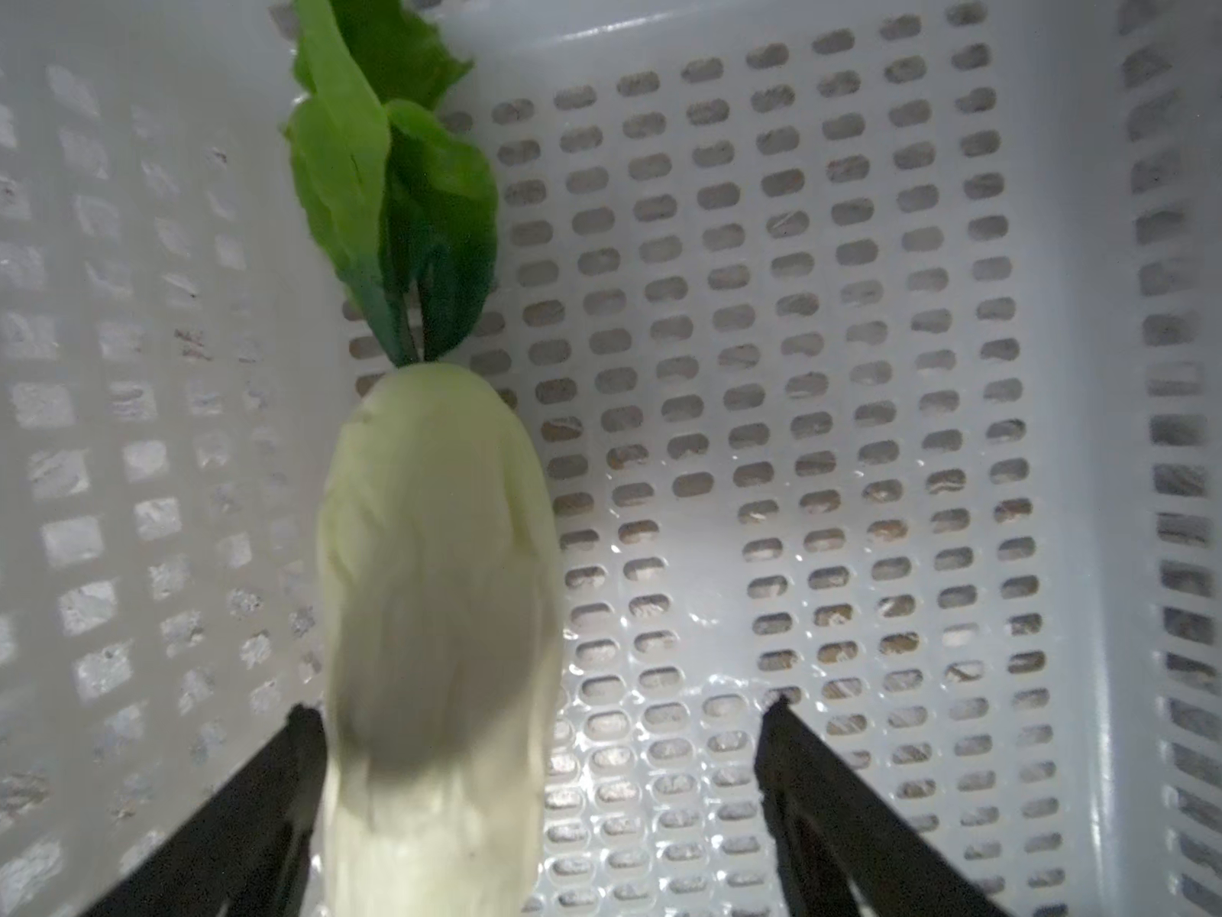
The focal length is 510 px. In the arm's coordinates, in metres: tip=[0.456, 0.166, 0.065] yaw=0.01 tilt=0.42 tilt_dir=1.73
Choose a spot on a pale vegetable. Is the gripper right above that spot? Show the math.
Pale vegetable: pixel (439, 545)
Where the gripper would land: (537, 737)
Error right in the picture ≈ -0.017 m
Error up in the picture ≈ 0.033 m
Picture right, in the arm's axes = (cos(yaw), sin(yaw)) = (cos(0.01), sin(0.01)) = (1.000, 0.010)
Picture up, in the arm's axes = (-sin(yaw), cos(yaw)) = (-0.010, 1.000)
Move = error right * picture right + error up * picture up = -0.017 * (1.000, 0.010) + 0.033 * (-0.010, 1.000) = (-0.017, 0.033) m
Goal = tip + move = (0.456, 0.166) + (-0.017, 0.033) = (0.439, 0.199) m
Distance to move = sqrt((-0.017)^2 + 0.033^2) = 0.037 m
Lined up (within 0.02 m)? 0.037 >= 0.02, so no
